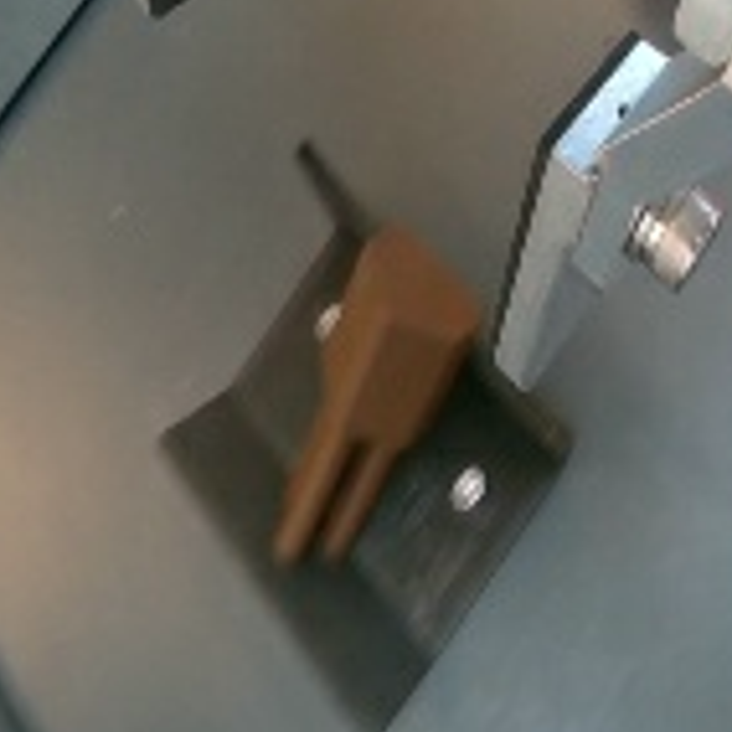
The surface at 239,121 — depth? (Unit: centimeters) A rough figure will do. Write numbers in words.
thirty-seven centimetres
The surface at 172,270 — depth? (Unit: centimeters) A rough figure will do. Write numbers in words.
thirty-seven centimetres
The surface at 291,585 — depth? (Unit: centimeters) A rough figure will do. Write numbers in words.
thirty-one centimetres
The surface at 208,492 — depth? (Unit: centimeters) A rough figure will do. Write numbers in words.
thirty-one centimetres
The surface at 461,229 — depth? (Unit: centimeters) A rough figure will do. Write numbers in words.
thirty-five centimetres
